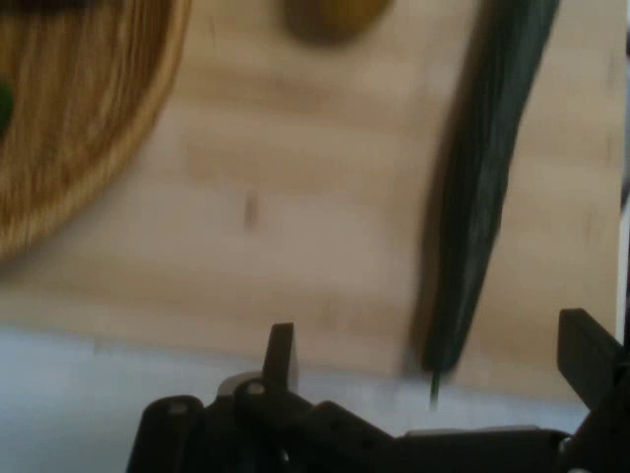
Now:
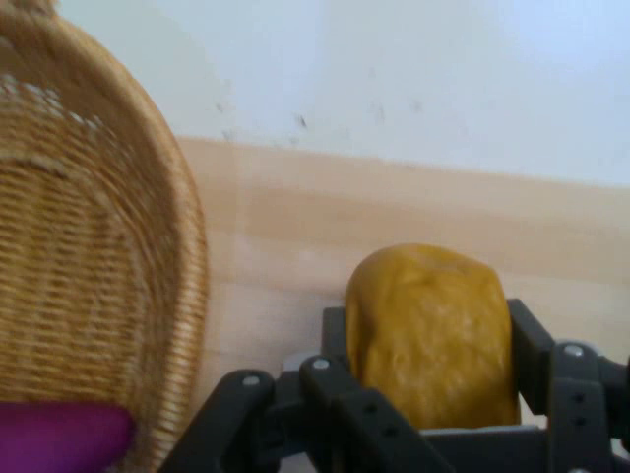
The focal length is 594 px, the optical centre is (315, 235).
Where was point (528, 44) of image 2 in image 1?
out of view
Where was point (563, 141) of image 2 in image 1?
out of view
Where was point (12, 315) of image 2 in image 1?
out of view
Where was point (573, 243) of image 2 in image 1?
out of view
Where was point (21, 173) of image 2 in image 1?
out of view
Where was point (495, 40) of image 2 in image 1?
out of view
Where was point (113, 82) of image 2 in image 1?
out of view
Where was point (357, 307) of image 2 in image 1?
out of view
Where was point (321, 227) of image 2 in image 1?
out of view
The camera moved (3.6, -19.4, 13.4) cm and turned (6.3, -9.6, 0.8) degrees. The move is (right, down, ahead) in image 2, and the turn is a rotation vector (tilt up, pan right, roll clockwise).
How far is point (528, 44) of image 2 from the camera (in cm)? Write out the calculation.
Same point in image 1: out of view, so can't triangulate
Depth by eye ≈ 30.4 cm
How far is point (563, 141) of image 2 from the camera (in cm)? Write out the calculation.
Same point in image 1: out of view, so can't triangulate
Depth by eye ≈ 28.9 cm
